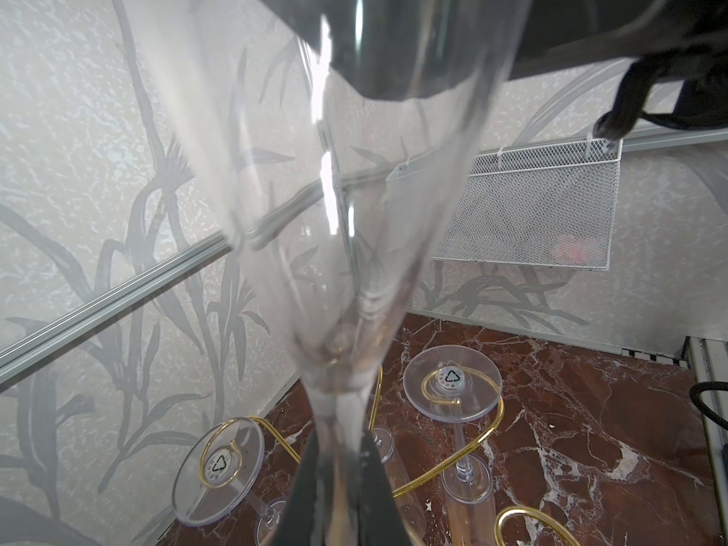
Find the distance between the point at (637, 421) and the camera. Answer in cm. No need to be exact.
Answer:
52 cm
Tell me the distance from the viewpoint to the point at (76, 141). Answer in cm. No need to be exact.
Answer:
43 cm
So how far is the point at (637, 421) from the point at (77, 37) (cm)? No need to be exact.
Answer:
102 cm
From this vantage point, how far off is the point at (77, 37) (cm)? No need to be exact.
Answer:
42 cm
What's the straight distance from the point at (552, 123) over to the point at (148, 455) (cm)? No need to be exact.
Answer:
93 cm
I'd like the distance from the camera to the point at (599, 155). Answer in cm. No need to be exact.
Answer:
53 cm
